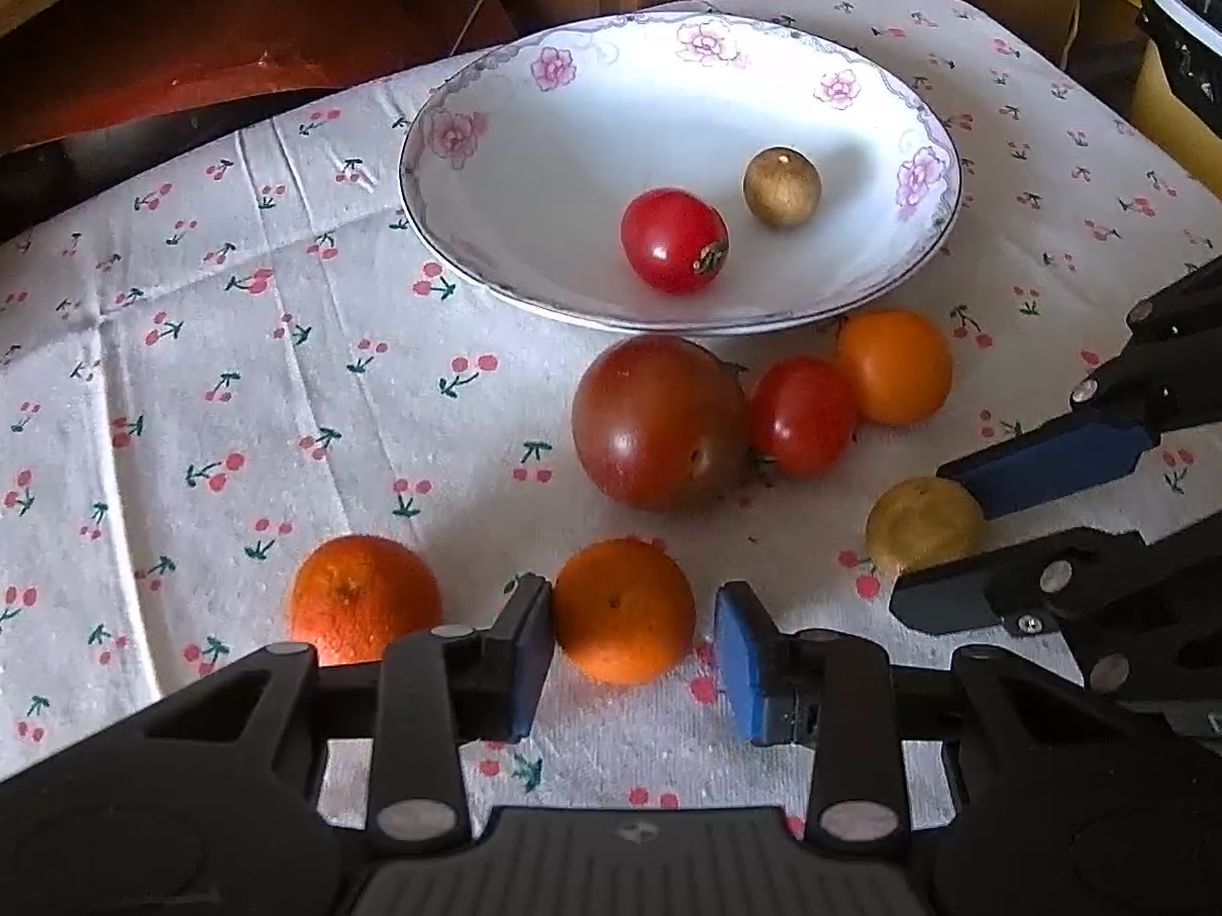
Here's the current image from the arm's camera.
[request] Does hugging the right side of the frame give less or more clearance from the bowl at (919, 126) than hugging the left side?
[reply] less
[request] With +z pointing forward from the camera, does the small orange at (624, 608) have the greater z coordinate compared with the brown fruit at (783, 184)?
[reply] no
